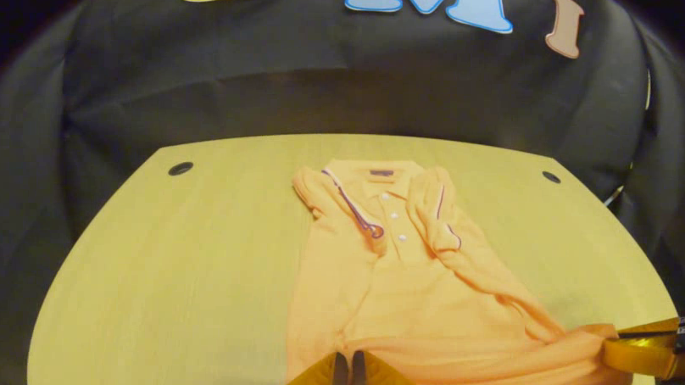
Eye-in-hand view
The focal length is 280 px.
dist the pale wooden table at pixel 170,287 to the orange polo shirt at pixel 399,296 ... 272 mm.
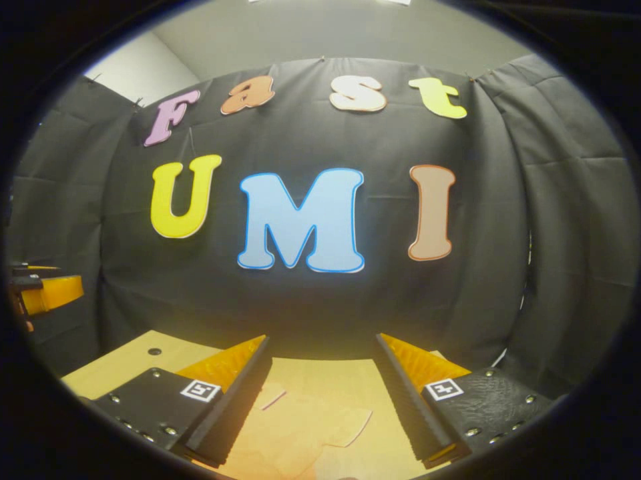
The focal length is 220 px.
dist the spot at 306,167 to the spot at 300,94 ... 448 mm.
